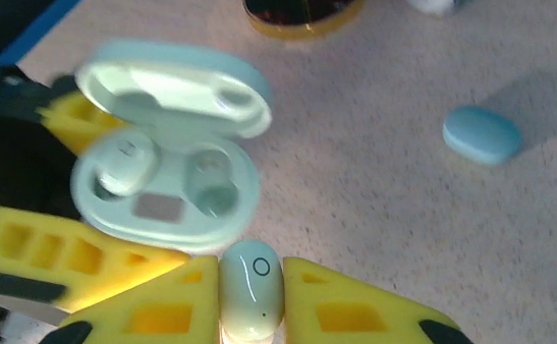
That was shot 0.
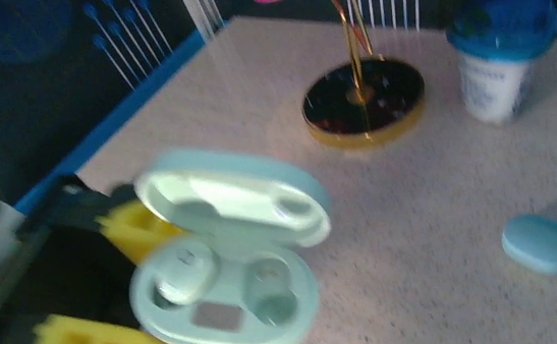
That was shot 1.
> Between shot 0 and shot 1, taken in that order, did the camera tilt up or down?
Up
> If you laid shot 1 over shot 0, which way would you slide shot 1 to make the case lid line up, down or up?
Up
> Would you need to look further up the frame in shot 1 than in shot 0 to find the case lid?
No
